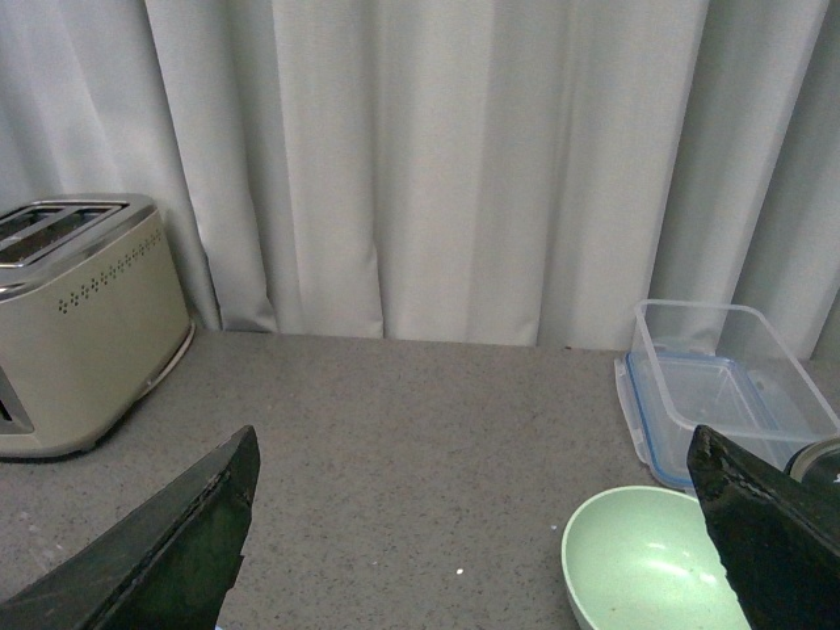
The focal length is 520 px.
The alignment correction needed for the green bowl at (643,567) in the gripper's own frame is 15.4cm to the right and 27.4cm down.
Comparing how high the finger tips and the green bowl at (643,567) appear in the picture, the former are higher.
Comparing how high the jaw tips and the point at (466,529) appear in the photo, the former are higher.
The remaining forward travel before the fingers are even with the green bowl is 16.1cm.
